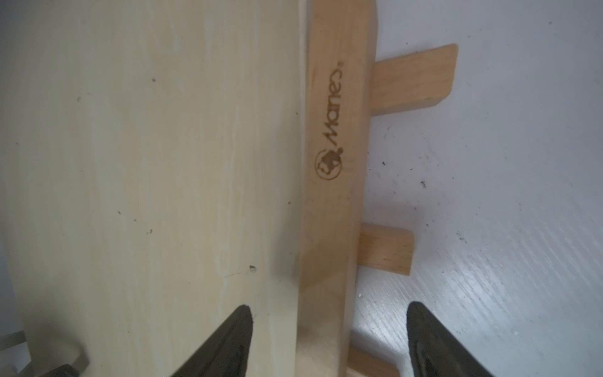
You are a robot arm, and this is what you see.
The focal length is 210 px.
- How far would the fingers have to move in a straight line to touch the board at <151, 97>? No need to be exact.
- About 18 centimeters
